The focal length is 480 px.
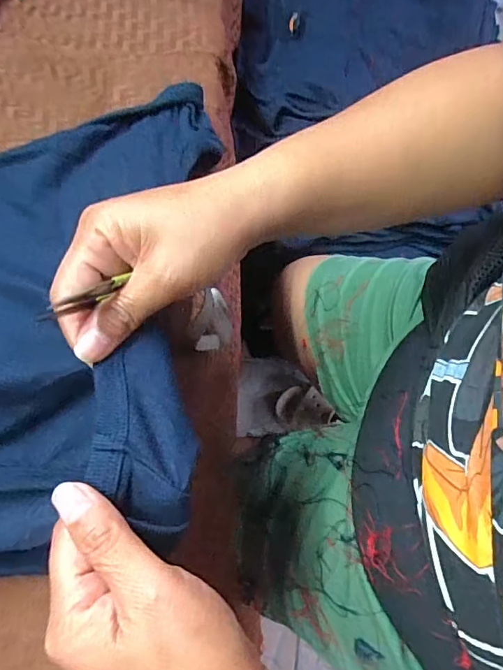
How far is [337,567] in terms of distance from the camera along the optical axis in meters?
0.370

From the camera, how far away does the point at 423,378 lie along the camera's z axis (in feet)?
1.071

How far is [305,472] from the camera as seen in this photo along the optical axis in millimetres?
431

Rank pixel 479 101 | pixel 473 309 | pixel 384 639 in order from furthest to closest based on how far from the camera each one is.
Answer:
pixel 384 639, pixel 473 309, pixel 479 101

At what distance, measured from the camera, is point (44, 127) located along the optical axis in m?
0.438

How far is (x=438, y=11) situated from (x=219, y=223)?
779 millimetres

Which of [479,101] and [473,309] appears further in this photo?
[473,309]

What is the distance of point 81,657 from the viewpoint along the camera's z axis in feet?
0.559

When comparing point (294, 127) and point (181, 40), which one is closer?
point (181, 40)

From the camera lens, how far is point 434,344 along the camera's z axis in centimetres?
34.1

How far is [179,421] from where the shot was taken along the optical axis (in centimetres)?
22.7

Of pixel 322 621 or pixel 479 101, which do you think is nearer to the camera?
pixel 479 101

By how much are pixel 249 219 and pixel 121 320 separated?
78mm

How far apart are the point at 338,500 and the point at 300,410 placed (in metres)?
0.565

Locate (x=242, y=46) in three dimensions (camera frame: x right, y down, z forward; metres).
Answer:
(-0.011, -0.388, 0.643)

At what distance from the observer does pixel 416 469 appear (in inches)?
11.87

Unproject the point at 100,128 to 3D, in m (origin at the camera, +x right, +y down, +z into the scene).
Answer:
(-0.118, -0.162, 0.378)

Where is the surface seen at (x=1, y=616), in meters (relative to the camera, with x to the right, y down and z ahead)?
(-0.144, 0.162, 0.281)

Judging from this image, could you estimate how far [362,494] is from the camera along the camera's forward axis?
34.2 centimetres

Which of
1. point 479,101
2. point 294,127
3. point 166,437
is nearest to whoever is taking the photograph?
point 166,437

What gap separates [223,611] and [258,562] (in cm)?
25.3

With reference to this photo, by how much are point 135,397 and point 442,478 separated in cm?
16.4

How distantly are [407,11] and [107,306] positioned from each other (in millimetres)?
803
